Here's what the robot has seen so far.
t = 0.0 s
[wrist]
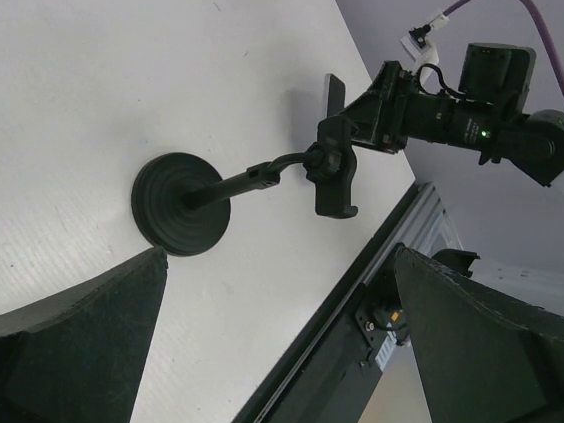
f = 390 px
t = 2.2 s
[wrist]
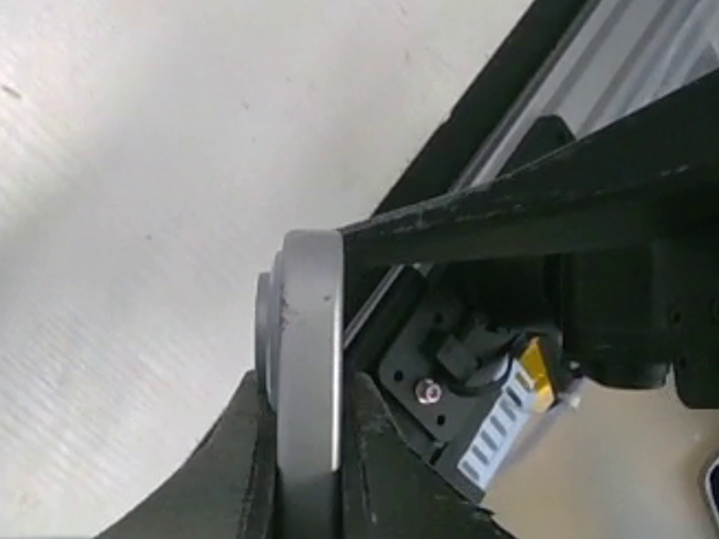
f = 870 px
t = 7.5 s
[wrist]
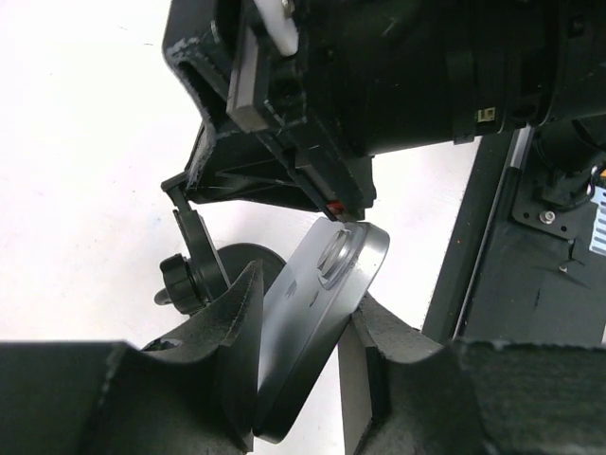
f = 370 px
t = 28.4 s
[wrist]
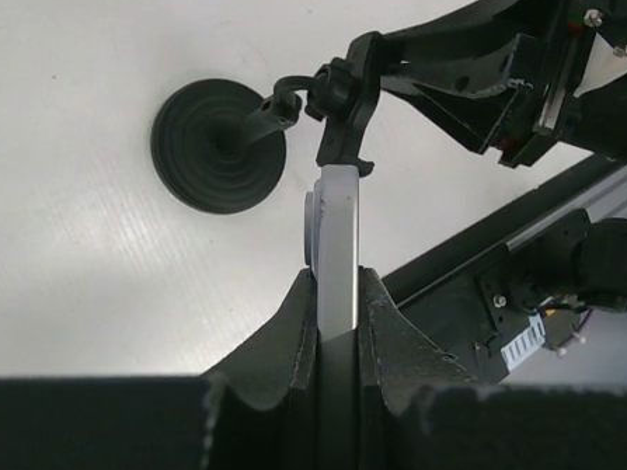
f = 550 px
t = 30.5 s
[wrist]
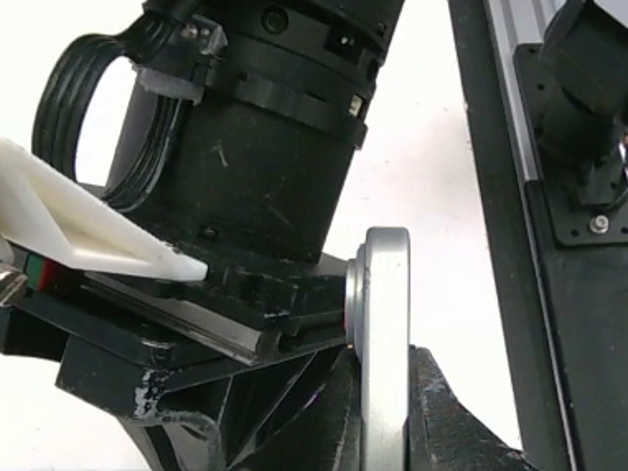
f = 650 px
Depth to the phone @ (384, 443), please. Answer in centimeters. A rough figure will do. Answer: 10 cm
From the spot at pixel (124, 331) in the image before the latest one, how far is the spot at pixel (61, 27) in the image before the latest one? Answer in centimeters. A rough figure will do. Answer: 23 cm
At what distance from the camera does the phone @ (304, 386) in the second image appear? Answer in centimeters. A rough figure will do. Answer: 11 cm
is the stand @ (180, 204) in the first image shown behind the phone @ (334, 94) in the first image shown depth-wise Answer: no
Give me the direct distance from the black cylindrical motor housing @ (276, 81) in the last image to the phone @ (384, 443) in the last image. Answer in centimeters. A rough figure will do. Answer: 9 cm
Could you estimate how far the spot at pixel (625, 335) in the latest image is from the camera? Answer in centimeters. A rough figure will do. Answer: 43 cm
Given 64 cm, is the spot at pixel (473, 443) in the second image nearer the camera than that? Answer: yes
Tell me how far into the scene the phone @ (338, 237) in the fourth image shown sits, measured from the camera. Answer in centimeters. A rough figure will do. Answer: 11 cm
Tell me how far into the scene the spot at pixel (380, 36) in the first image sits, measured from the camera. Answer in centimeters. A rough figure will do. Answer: 74 cm
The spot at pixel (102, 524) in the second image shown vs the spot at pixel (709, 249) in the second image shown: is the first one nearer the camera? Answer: no
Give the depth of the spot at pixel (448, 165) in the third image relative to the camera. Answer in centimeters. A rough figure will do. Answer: 40 cm
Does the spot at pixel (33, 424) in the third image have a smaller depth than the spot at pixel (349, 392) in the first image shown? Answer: yes
